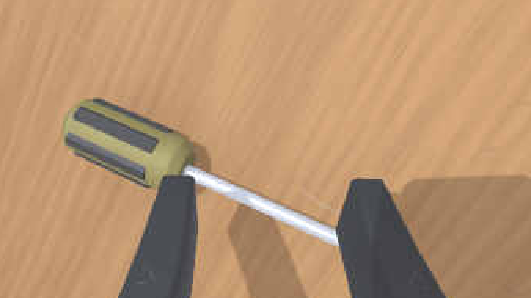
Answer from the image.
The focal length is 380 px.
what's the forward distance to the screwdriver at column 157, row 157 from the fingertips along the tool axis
Approximately 2.1 centimetres.
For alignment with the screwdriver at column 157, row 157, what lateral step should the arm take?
Best guess: 3.4 centimetres to the left.
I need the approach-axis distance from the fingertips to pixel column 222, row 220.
2.0 centimetres forward.
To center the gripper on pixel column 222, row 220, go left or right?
It's left for pixel column 222, row 220.
